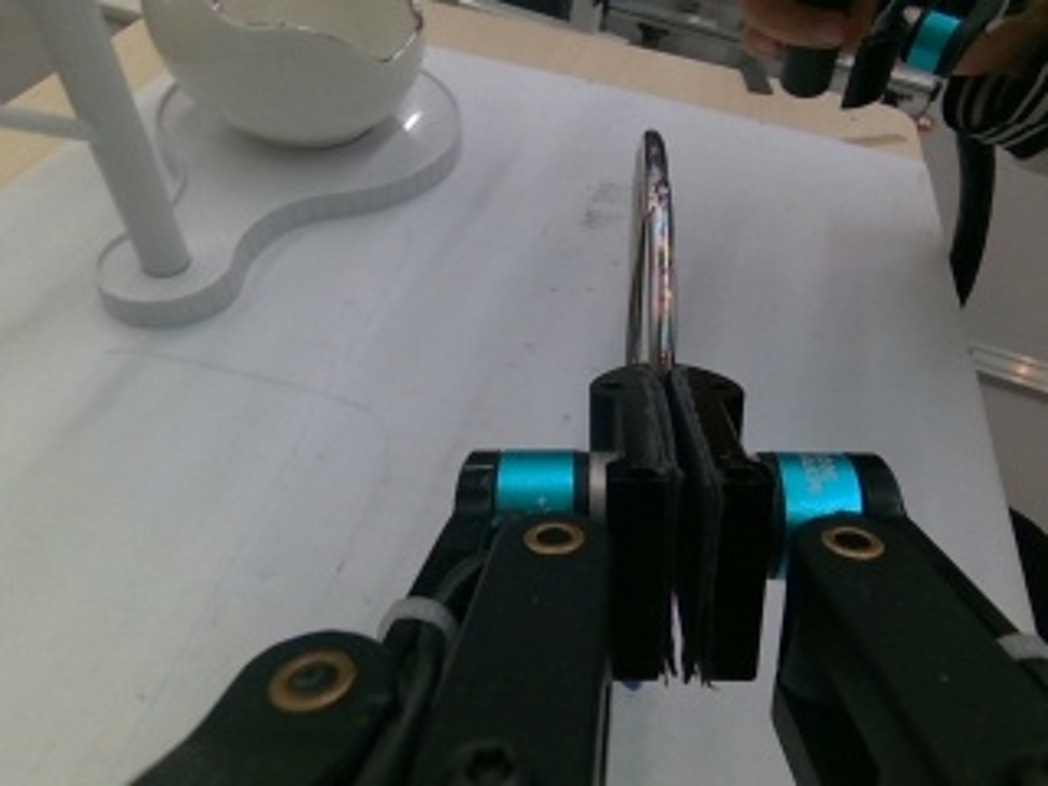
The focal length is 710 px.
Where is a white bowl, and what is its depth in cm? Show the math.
Pixel: (302, 67)
Edge pixels: (171, 73), (417, 73)
Span in the image = 417 - 171 = 246 px
Actual span ≈ 11.7 cm
Distance = focal length × actual span / span in the image = 710 × 11.7 / 246 = 33.8 cm
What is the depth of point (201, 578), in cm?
24.6
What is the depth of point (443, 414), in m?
0.305
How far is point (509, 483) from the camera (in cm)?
8.2
